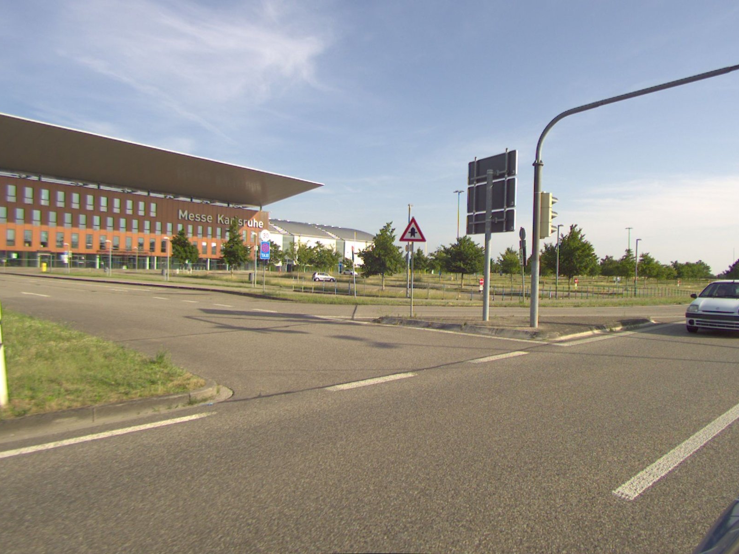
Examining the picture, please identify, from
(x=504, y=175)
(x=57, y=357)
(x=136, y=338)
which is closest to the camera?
(x=57, y=357)

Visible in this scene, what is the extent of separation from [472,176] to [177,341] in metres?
9.42

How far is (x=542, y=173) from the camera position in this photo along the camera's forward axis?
1164 centimetres

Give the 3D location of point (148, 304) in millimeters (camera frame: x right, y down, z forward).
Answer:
(-8764, 1054, 18396)

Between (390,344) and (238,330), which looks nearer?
(390,344)

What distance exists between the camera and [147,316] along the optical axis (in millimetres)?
14480

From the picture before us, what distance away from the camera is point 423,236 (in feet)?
46.1

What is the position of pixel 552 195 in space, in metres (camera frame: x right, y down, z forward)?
(4.76, -2.03, 11.76)

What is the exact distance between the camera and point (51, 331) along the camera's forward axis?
8.78 metres

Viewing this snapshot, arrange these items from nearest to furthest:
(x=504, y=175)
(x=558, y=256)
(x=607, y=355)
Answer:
(x=607, y=355)
(x=504, y=175)
(x=558, y=256)

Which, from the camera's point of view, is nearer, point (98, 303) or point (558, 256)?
point (98, 303)

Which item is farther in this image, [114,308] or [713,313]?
[114,308]

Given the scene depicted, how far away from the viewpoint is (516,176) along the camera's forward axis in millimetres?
12720

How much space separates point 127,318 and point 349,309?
7661 millimetres

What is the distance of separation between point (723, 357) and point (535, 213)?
16.6 ft

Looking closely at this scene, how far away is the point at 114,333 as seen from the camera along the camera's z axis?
1079 centimetres

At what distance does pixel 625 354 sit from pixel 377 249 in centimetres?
4116

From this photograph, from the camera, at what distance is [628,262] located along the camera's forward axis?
7865cm

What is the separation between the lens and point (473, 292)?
55.2 metres

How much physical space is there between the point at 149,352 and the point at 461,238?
59.0 meters

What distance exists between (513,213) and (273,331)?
7.24 meters

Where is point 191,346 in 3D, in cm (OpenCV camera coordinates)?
(-350, 130, 915)

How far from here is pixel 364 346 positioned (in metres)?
9.26
